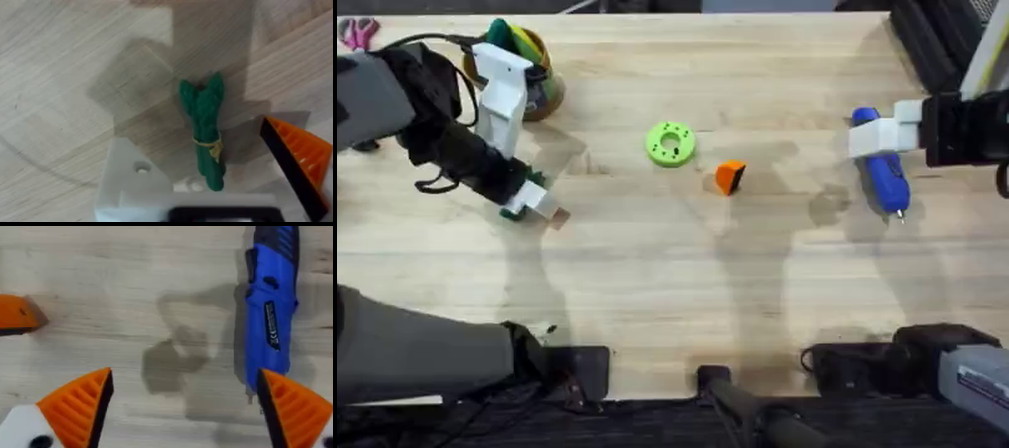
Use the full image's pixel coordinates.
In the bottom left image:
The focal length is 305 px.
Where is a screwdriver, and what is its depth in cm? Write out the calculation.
Position in the image: (270, 297)
Endpoints: (243, 303), (297, 305)
Apparent span = sqrt((297 - 243)**2 + (305 - 303)**2) = 54 px
Real span ~ 5.5 cm
Depth = focal length * real span / apparent span = 305 * 5.5 / 54 = 31.1 cm
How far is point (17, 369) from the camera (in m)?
0.363
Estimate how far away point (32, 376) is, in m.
0.364
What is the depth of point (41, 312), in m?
0.352
